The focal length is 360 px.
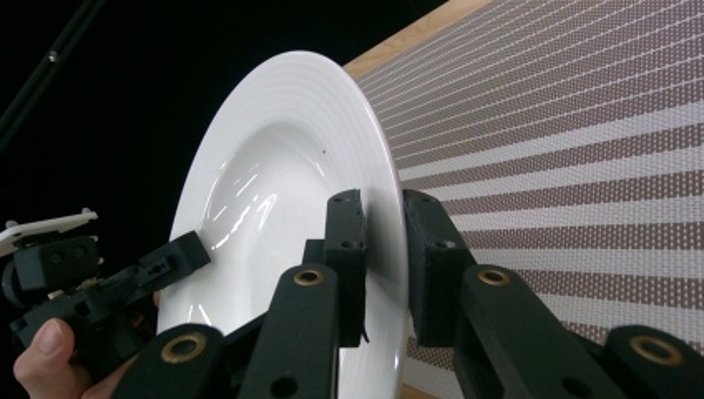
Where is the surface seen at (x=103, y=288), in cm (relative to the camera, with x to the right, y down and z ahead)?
(-15.1, 5.4, 21.8)

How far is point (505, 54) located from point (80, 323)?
335 mm

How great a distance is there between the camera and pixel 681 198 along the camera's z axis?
0.479ft

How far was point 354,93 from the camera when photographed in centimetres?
11.6

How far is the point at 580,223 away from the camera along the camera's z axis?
0.17 m

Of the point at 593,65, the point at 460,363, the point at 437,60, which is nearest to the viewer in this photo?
the point at 460,363

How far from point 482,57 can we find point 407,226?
24.1 centimetres

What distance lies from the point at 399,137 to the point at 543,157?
0.453 feet

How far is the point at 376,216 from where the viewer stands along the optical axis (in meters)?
0.10

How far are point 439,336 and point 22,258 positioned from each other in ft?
0.95

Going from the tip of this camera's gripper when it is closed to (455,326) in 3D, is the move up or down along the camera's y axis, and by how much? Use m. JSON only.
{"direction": "down", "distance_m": 0.020}

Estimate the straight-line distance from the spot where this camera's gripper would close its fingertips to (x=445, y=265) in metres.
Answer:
0.04

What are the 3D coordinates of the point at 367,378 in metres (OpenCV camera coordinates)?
(0.004, 0.045, 0.091)

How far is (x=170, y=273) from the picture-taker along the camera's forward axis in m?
0.22

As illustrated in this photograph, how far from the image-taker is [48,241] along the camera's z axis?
0.859ft

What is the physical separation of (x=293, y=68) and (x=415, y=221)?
0.11m

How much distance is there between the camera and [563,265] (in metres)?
0.17

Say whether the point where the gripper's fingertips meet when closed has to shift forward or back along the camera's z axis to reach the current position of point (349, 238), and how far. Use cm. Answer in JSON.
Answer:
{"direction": "back", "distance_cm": 3.5}

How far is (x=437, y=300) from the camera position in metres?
0.07

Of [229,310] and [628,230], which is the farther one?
[229,310]

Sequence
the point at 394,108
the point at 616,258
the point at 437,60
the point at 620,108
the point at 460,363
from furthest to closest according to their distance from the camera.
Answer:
the point at 394,108, the point at 437,60, the point at 620,108, the point at 616,258, the point at 460,363

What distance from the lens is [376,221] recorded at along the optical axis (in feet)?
0.32

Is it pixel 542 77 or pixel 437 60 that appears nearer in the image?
pixel 542 77

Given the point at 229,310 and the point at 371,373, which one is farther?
the point at 229,310

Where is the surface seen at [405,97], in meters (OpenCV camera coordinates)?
(0.051, -0.096, 0.339)

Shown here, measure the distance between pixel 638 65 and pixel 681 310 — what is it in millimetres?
123

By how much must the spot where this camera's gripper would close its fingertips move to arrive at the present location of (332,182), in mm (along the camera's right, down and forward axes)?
(-17, -14, 48)
